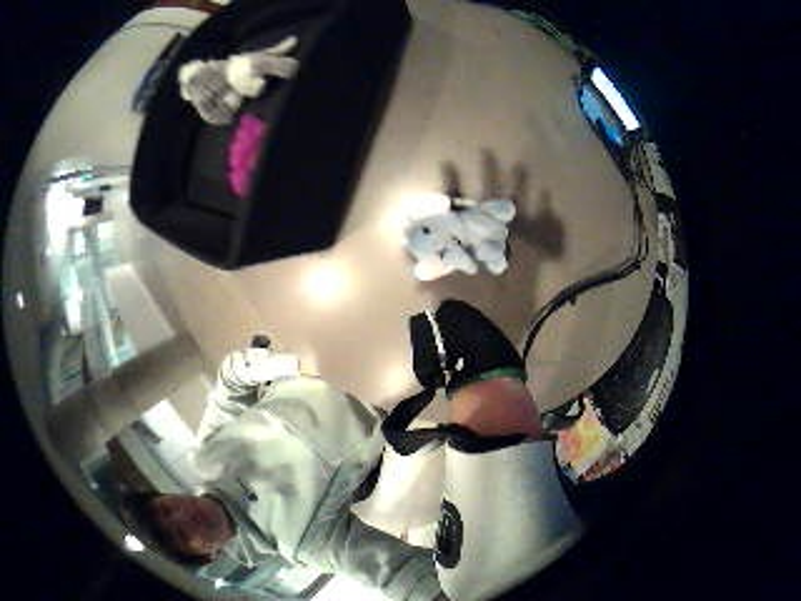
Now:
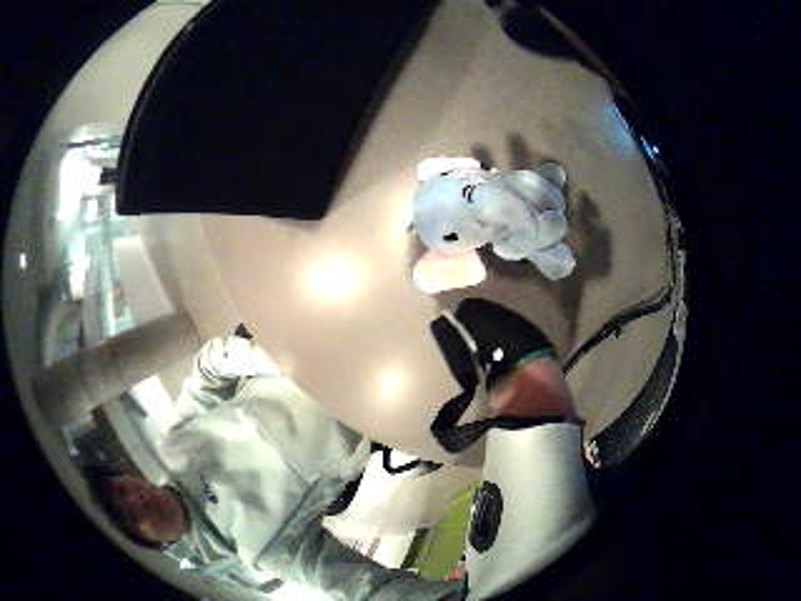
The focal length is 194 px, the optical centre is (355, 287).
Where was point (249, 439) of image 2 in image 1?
[278, 436]
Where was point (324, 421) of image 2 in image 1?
[341, 409]
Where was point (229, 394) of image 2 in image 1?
[252, 400]
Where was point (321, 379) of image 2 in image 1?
[339, 369]
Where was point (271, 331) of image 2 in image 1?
[295, 338]
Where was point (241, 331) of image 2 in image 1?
[258, 342]
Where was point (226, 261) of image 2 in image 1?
[249, 286]
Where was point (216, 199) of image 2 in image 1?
[278, 259]
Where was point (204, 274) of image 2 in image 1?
[201, 294]
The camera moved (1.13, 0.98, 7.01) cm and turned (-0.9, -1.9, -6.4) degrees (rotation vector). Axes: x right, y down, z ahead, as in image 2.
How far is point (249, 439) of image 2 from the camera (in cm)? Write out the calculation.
In image 1: (278, 436)
Lens distortion: too large to triangulate
Estimated depth ~ 28.3 cm
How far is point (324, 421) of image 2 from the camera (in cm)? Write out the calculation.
In image 1: (341, 409)
Lens distortion: too large to triangulate
Estimated depth ~ 35.9 cm
